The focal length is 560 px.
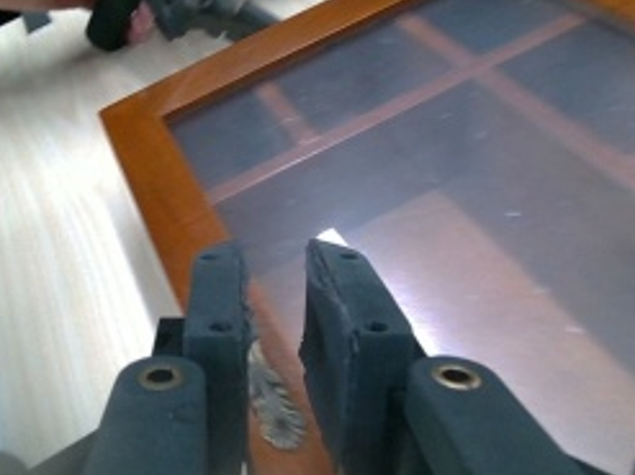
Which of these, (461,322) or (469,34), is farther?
(469,34)

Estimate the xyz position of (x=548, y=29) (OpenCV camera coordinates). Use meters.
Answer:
(0.088, -0.081, 0.236)

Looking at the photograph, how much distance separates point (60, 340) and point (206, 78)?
129 mm

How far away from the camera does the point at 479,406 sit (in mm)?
68

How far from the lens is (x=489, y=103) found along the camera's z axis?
0.717 ft

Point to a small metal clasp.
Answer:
(273,412)

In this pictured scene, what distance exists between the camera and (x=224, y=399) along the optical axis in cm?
7.8

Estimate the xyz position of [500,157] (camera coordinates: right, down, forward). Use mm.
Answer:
(61, -27, 205)

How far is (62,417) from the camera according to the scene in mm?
205

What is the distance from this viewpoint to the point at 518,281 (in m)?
0.179

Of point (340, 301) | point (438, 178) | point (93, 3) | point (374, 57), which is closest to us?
point (340, 301)

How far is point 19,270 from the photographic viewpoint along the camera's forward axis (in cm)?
25.5

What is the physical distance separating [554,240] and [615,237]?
0.016 meters

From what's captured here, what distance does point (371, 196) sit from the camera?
200mm

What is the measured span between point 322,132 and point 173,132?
0.059 m

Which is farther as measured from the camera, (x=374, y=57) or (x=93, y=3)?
(x=93, y=3)

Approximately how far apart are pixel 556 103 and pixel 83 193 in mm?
218

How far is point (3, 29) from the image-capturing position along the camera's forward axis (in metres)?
0.412
